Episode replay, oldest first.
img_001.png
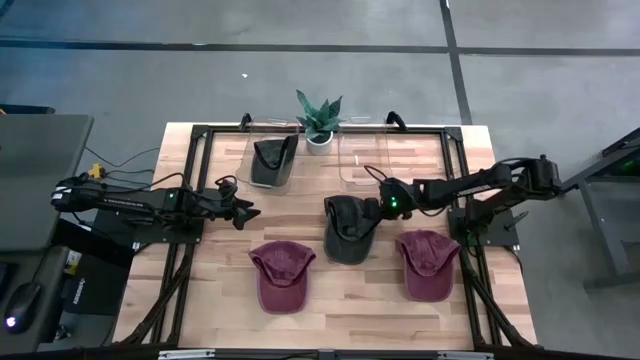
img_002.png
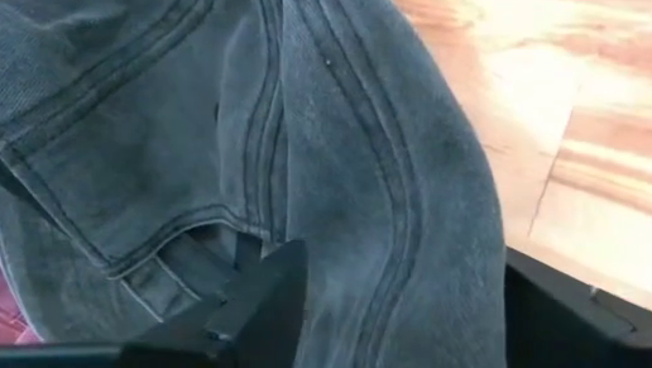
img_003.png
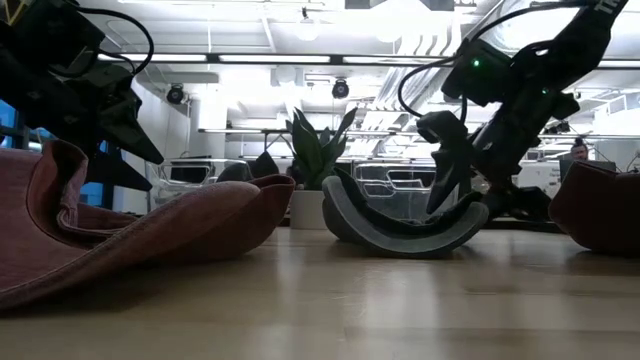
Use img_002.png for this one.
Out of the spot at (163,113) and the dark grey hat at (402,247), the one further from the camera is the spot at (163,113).
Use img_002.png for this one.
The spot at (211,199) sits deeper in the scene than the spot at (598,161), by 65 millimeters.
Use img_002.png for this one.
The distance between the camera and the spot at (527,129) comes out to 101 millimeters.
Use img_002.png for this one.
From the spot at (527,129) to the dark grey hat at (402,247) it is 44 millimeters.
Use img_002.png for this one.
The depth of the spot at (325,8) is 115 millimeters.
